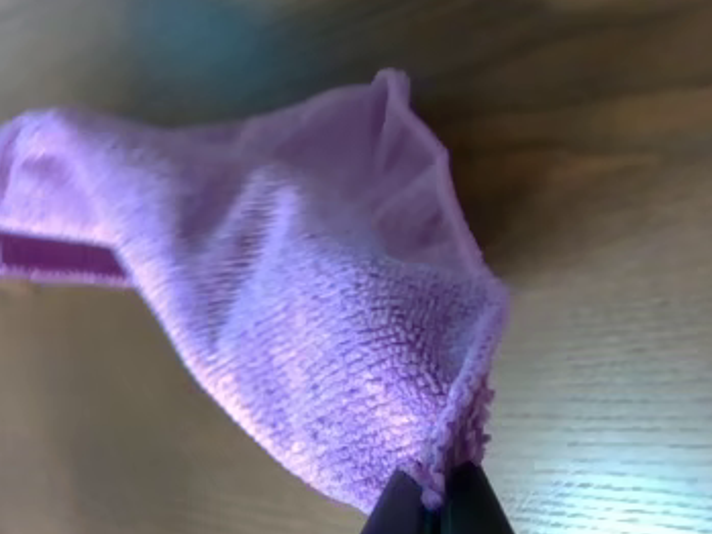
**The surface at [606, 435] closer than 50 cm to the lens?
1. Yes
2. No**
1.

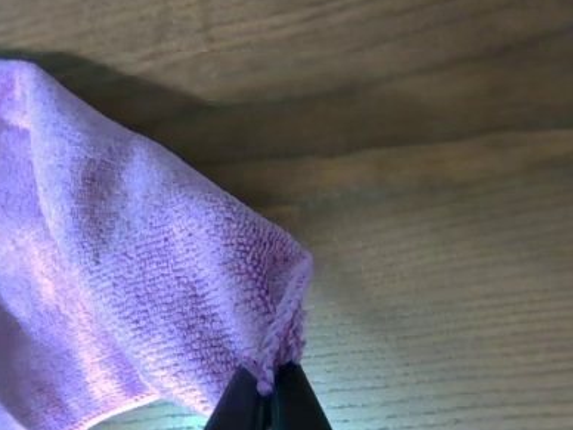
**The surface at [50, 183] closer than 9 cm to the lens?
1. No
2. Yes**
1.

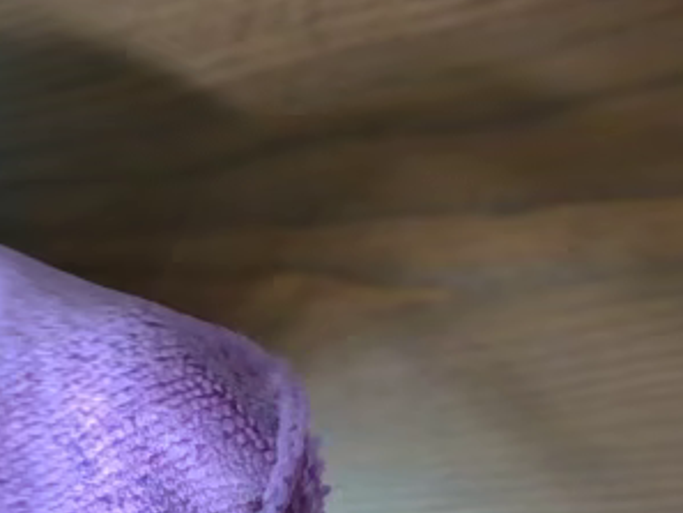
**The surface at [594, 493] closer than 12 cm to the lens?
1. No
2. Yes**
1.

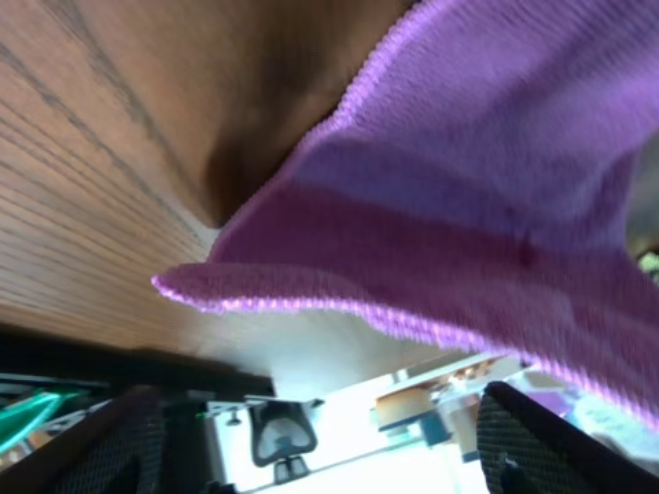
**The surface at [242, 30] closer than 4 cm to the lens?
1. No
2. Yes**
1.

